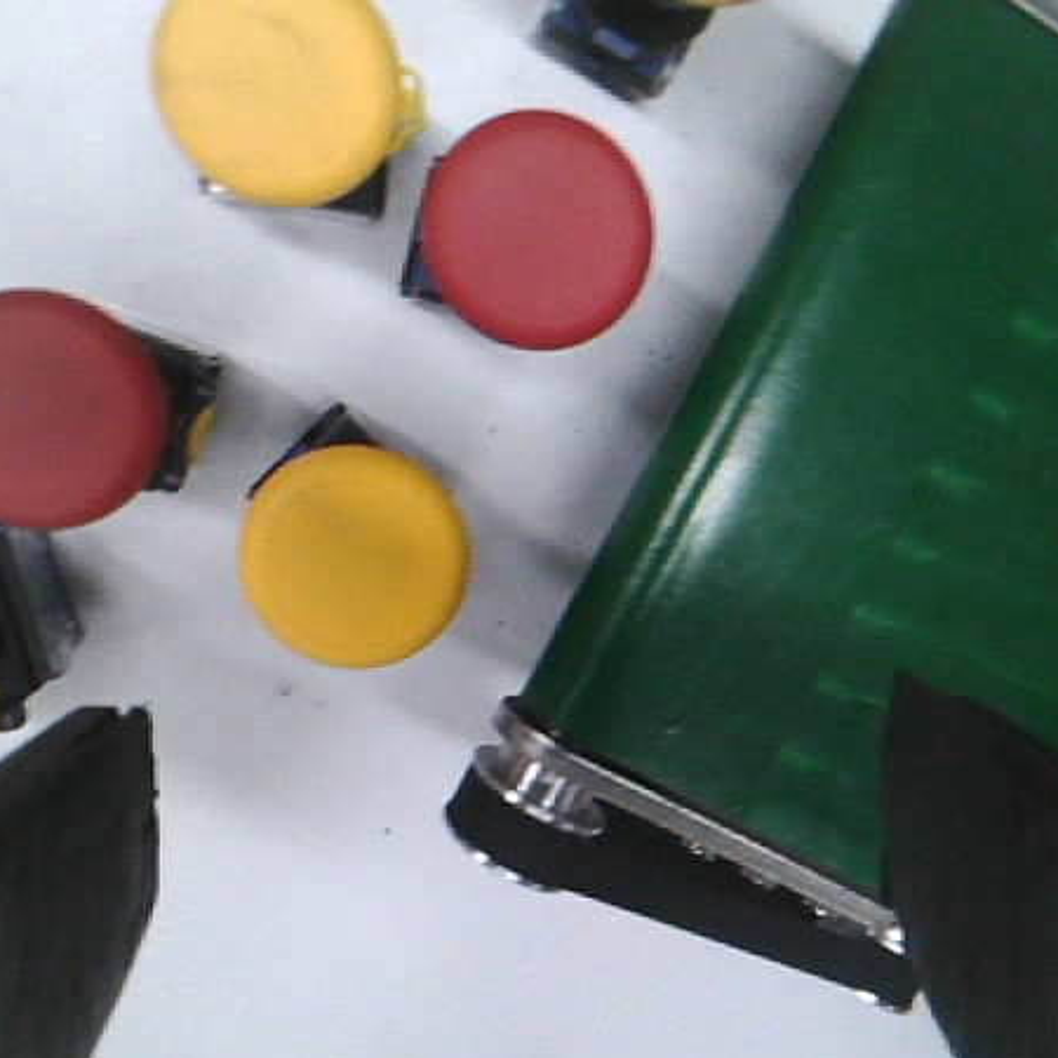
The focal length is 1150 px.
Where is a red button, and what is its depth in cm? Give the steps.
Location: (38, 398)
Endpoints: (39, 292), (39, 527)
Size in the image = 527 - 292 = 235 px
True size: about 3.7 cm
Distance from the camera = focal length * true size / size in the image = 1150 * 3.7 / 235 = 18.1 cm
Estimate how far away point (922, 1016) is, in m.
0.31
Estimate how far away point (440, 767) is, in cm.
27.7
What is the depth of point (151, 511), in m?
0.26
